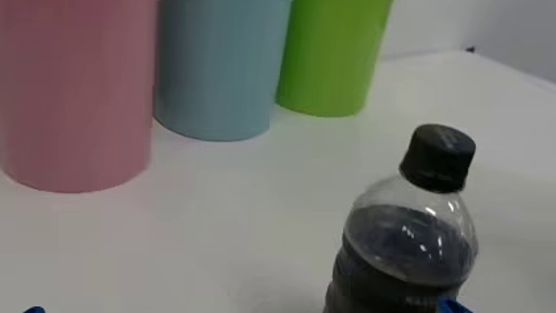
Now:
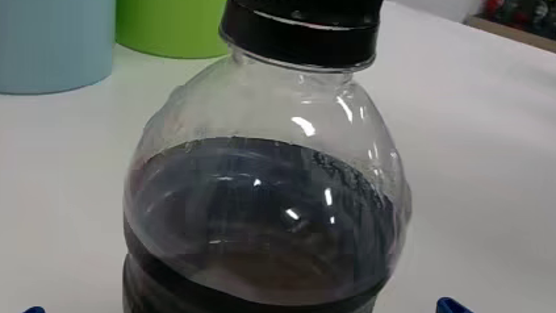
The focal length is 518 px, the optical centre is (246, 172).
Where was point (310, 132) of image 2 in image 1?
[434, 214]
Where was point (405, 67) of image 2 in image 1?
[506, 132]
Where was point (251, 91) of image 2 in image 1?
[411, 196]
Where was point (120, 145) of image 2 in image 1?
[284, 185]
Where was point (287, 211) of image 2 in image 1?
[421, 246]
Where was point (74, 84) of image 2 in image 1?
[247, 136]
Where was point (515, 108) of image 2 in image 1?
out of view
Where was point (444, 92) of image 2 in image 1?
[539, 157]
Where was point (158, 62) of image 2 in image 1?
[304, 119]
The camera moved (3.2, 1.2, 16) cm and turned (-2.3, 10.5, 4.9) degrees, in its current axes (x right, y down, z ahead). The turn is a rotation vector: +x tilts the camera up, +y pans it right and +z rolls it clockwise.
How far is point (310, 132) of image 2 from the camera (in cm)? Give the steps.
Match in image 1: (434, 214)
Lens distortion: small
Without the rotation = (434, 214) rotated by (2.3, -10.5, -4.9) degrees = (334, 180)
Shift in y = 180 - 132 = 48 px
Pixels from centre = 180 - 172 = 8 px
Depth = (focal length * move down - pixels from centre * move ahead) / shift = (518 * 1.2 - 8 * 16) / 48 = (621.6 - 128) / 48 = 493.6 / 48 = 10.3 cm
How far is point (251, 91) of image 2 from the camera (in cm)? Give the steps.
Match in image 1: (411, 196)
Lens distortion: small
Without the rotation = (411, 196) rotated by (2.3, -10.5, -4.9) degrees = (312, 165)
Shift in y = 165 - 91 = 74 px
Pixels from centre = 165 - 172 = -7 px
Depth = (focal length * move down - pixels from centre * move ahead) / shift = (518 * 1.2 - (-7) * 16) / 74 = (621.6 - (-112)) / 74 = 733.6 / 74 = 9.9 cm
